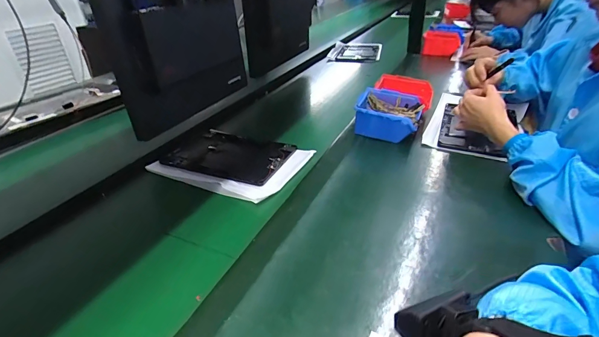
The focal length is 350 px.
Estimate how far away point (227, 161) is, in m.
0.686
